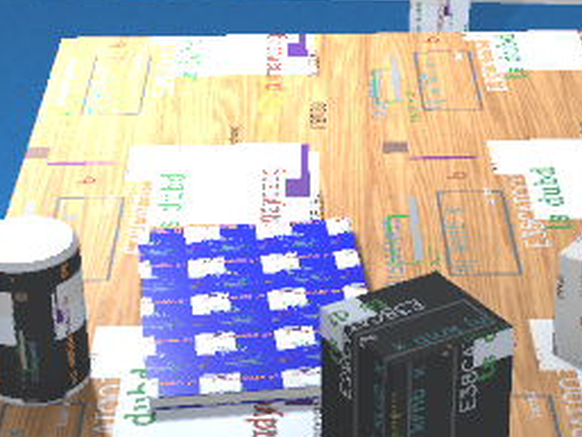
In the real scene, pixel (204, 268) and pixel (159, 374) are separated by 15 cm, point to point.
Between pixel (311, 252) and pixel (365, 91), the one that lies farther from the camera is pixel (365, 91).
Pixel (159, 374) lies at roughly 119 cm from the camera.
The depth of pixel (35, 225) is 117 cm.
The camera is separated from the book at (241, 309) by 126 cm.
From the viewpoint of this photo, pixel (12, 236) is 115 cm away.
